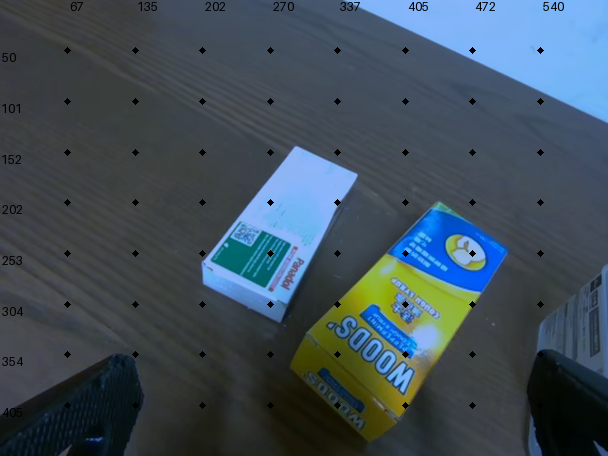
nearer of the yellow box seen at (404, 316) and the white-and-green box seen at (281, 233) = the yellow box
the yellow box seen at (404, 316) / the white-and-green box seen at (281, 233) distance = 86 mm
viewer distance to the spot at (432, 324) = 209 mm
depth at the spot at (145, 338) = 217 mm
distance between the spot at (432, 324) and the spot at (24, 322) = 205 mm
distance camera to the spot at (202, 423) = 198 mm
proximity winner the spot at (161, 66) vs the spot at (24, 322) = the spot at (24, 322)
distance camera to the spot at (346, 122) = 378 mm
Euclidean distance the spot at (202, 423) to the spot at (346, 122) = 277 mm
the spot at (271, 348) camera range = 228 mm
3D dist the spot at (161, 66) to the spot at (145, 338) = 255 mm
